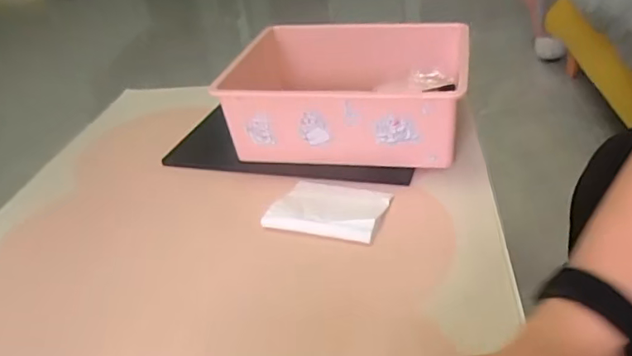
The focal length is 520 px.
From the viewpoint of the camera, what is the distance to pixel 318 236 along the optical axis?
557 mm

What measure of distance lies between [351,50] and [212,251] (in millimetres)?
362

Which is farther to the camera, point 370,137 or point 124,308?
point 370,137

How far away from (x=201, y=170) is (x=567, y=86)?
4.128ft

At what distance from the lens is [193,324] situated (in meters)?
0.510

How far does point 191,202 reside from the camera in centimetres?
66.5

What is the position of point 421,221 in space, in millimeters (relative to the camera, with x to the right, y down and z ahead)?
(113, 46, 549)

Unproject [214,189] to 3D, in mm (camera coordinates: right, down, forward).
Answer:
(-126, 13, 673)

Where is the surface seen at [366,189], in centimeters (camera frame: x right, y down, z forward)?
(6.1, 1.3, 62.0)

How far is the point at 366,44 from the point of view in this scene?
757 millimetres

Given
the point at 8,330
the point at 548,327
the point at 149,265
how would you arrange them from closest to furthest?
the point at 548,327 → the point at 8,330 → the point at 149,265

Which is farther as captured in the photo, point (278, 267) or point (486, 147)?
point (486, 147)

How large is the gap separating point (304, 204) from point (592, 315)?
1.195 ft

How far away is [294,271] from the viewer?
1.755 ft

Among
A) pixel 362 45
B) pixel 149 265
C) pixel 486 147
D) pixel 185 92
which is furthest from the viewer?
pixel 486 147

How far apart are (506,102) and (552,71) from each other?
0.331 meters

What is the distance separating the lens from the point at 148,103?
2.995 ft

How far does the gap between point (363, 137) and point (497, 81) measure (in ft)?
3.665

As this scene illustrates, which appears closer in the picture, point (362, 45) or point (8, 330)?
point (8, 330)

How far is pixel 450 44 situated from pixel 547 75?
1058 mm

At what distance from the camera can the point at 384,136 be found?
61.1cm

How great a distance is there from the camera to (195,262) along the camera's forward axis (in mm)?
581

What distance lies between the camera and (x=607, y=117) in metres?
1.404
